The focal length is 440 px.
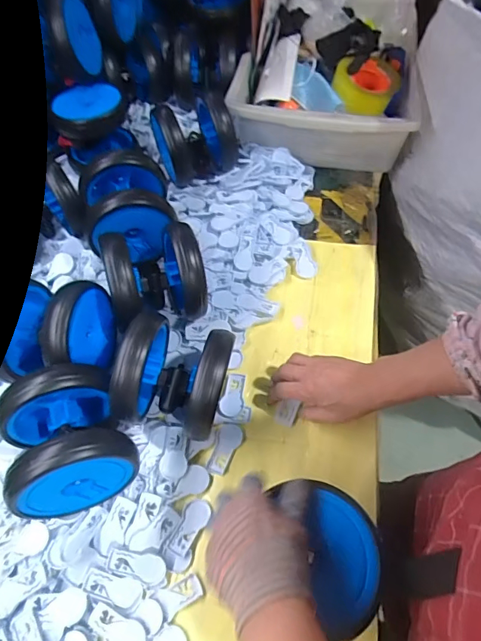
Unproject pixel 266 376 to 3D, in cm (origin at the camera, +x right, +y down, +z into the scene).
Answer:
(3.6, 7.9, 61.7)

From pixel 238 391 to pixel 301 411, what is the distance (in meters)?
0.090

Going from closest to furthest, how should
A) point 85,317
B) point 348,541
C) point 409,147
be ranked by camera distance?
point 348,541, point 85,317, point 409,147

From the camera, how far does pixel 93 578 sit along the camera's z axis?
1.580 ft

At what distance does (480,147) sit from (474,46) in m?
0.131

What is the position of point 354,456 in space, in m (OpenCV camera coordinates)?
(0.143, 0.172, 0.554)

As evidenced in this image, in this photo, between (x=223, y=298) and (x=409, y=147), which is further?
(x=409, y=147)

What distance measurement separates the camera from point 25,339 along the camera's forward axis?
0.572 m

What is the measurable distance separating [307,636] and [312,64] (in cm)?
91.9

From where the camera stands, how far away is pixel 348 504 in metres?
0.416

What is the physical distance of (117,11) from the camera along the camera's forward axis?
2.600 ft

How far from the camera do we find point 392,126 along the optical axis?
28.60 inches

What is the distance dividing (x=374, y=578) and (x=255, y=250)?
0.489 meters

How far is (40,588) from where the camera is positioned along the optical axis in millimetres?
474

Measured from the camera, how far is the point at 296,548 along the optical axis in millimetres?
353

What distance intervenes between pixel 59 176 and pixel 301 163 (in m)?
0.423

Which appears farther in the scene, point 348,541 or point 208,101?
point 208,101

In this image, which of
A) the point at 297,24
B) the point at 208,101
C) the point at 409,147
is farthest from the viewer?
the point at 297,24

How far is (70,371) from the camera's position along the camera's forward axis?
0.488 metres

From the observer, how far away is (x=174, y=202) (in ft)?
2.593

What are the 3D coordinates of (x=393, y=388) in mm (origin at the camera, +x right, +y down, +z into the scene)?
(166, 74, 478)

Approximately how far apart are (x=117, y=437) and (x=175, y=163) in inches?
20.40

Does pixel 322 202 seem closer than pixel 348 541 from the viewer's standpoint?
No
